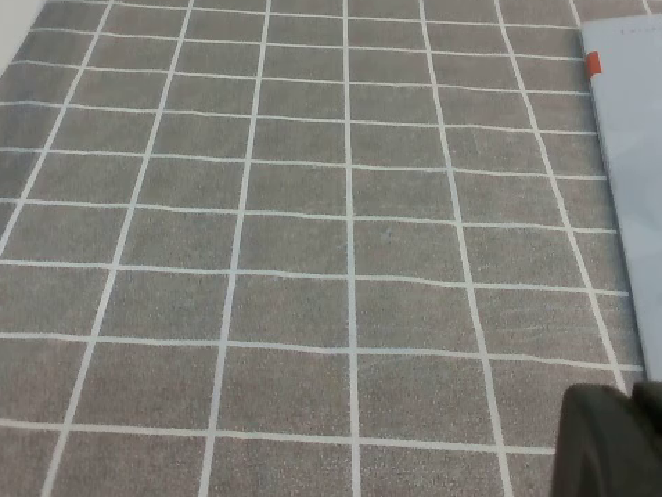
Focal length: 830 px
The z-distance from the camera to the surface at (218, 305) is 13.2 in.
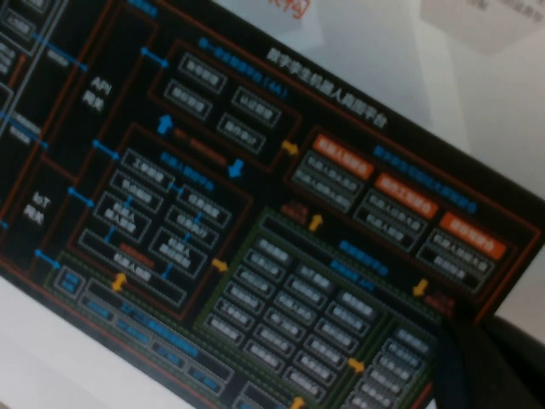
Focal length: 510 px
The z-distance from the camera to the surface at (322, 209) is 5.0 in.
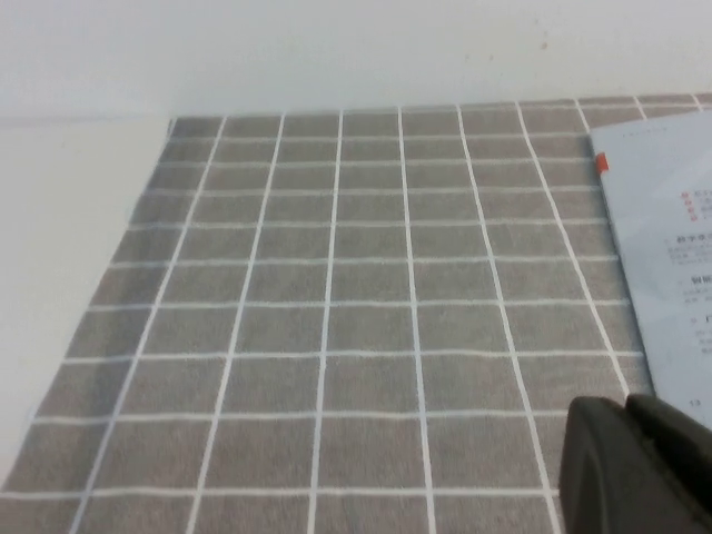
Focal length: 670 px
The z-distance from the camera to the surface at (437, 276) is 15.9 in.
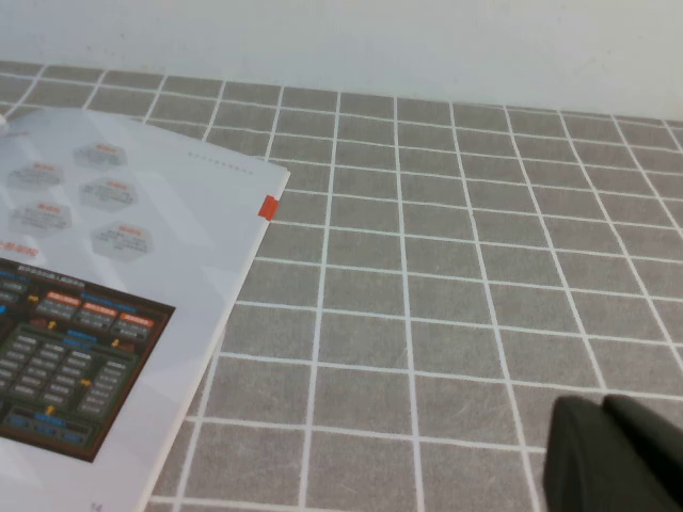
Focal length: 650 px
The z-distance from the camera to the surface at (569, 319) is 14.0 in.
